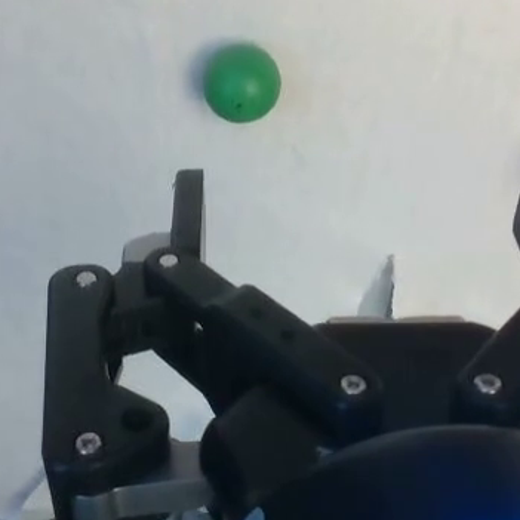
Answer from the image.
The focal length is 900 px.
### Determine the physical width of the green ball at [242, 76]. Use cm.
About 4.3 centimetres.

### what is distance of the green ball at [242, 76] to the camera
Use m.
About 0.493 metres.

